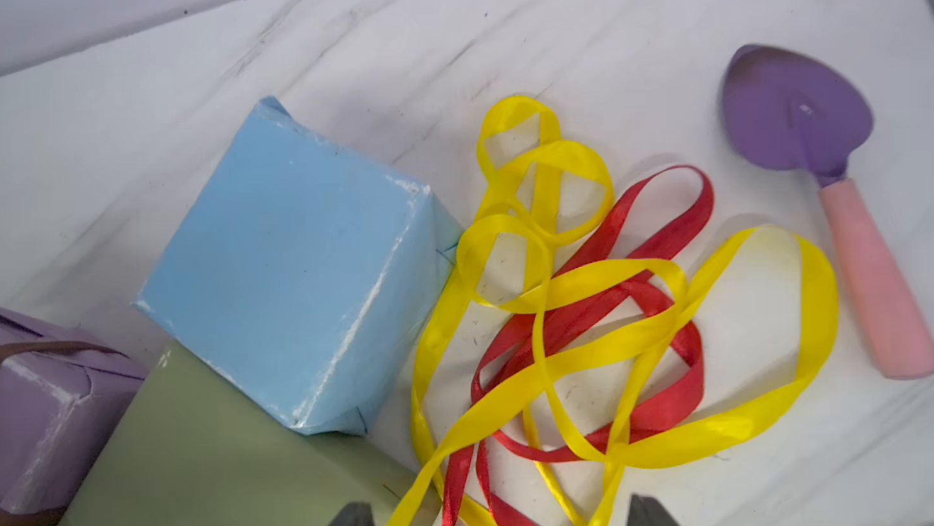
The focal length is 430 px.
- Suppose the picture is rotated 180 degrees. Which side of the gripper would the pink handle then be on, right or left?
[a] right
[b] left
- [b] left
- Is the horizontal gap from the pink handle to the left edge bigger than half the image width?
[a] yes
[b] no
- [a] yes
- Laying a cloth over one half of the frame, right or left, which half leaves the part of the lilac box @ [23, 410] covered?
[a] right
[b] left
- [b] left
